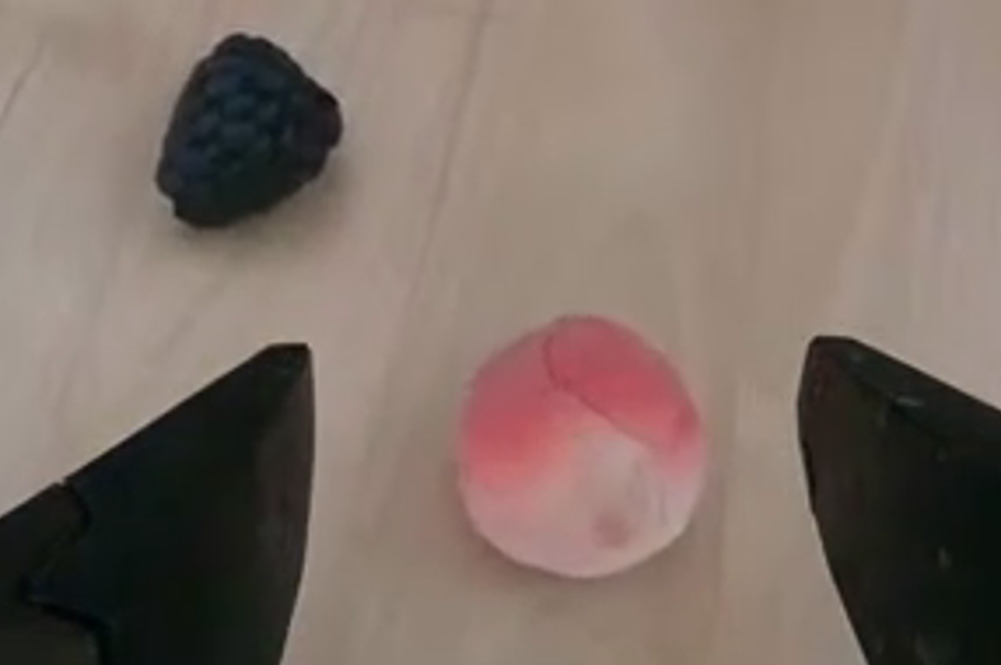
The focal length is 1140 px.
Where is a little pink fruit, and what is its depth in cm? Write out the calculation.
Location: (579, 446)
Endpoints: (582, 316), (582, 575)
Size in the image = 575 - 316 = 259 px
Physical size ≈ 3.2 cm
Distance from the camera = focal length × physical size / size in the image = 1140 × 3.2 / 259 = 14.1 cm
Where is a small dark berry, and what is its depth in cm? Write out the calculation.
Location: (246, 131)
Endpoints: (172, 205), (306, 71)
Size in the image = √((306 - 172)² + (205 - 71)²) = 190 px
Physical size ≈ 2.6 cm
Distance from the camera = focal length × physical size / size in the image = 1140 × 2.6 / 190 = 15.6 cm
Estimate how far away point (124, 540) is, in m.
0.068
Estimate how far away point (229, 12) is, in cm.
17.9
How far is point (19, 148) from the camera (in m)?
0.166
